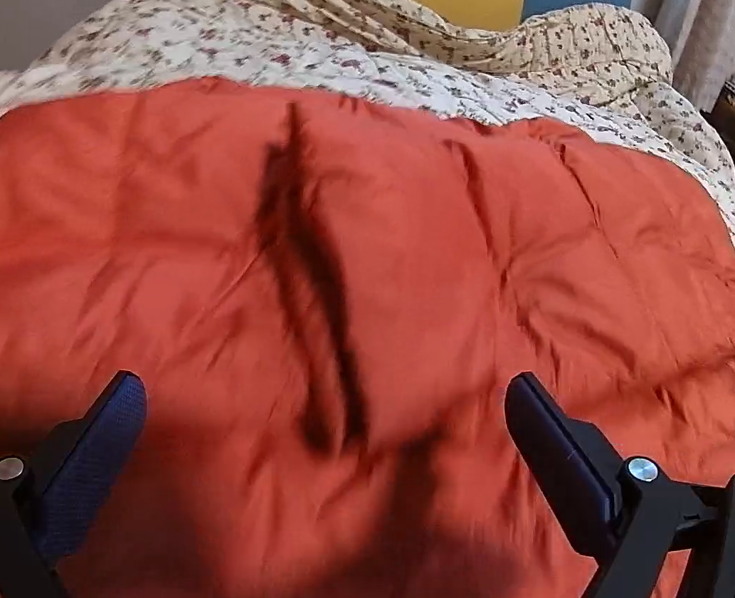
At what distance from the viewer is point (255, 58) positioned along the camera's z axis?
0.506m

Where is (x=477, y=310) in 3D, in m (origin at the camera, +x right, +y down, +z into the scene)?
(0.039, 0.005, 0.152)

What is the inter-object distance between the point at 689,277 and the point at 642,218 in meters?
0.043

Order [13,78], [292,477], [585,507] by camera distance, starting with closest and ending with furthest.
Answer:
1. [585,507]
2. [292,477]
3. [13,78]

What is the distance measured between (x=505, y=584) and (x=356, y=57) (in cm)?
62.2

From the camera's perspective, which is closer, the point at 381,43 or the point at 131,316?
the point at 131,316

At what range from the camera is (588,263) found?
0.182 m

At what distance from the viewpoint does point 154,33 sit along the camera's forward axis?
0.451 metres

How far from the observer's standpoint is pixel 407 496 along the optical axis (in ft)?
0.398

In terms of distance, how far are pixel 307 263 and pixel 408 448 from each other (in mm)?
69

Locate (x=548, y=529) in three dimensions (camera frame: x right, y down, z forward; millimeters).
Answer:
(57, 72, 116)

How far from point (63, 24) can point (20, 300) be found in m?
1.480

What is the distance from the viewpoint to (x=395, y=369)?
13.1cm

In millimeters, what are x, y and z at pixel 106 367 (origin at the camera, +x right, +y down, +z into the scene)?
(-79, 23, 117)

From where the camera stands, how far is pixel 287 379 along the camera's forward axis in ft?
0.439

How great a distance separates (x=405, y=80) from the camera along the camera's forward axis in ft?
1.715

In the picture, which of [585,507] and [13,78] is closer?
[585,507]

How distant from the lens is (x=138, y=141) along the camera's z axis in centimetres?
16.0

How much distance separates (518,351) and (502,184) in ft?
0.248

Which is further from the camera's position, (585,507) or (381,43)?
(381,43)

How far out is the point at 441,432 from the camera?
132 millimetres

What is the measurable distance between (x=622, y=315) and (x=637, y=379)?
0.096 ft

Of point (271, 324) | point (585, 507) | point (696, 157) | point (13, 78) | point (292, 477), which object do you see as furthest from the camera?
point (696, 157)
